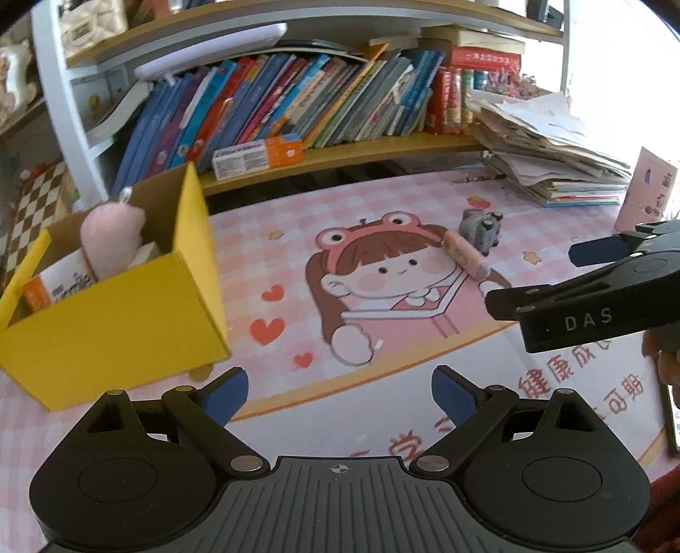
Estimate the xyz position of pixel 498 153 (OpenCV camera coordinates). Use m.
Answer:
(0.263, -0.234, 0.448)

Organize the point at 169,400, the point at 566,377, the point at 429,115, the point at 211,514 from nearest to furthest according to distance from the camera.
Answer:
1. the point at 211,514
2. the point at 169,400
3. the point at 566,377
4. the point at 429,115

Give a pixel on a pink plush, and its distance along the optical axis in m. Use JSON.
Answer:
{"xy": [111, 238], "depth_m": 0.275}

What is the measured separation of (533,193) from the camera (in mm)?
446

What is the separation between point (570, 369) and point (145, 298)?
14.06 inches

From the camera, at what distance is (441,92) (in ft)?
1.65

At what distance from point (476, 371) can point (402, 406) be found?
0.234 feet

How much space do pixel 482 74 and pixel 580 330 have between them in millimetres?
714

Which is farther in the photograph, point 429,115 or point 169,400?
point 429,115

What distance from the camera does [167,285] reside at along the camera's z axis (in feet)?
0.65

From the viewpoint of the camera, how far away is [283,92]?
44.3cm

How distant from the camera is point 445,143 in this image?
53.9 cm

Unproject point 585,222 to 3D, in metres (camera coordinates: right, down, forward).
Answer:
(0.404, -0.117, 0.400)

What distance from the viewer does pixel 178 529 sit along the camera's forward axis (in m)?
0.04

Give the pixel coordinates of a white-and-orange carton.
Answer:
(59, 283)

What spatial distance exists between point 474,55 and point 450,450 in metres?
0.72

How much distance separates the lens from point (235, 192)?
1.745 ft

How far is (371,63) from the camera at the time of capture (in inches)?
16.98

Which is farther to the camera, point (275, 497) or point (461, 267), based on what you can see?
point (461, 267)
